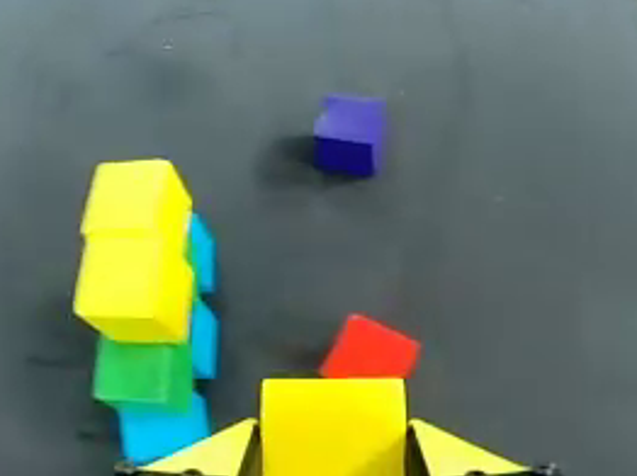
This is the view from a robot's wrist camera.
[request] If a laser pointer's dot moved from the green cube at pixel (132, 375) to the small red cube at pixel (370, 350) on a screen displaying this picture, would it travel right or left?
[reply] Right
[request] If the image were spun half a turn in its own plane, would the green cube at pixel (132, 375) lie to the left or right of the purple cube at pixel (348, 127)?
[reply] Right
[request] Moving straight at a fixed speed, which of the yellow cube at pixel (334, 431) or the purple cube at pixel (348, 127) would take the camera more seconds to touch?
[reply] The purple cube
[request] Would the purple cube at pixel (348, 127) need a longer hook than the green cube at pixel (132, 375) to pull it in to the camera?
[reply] Yes
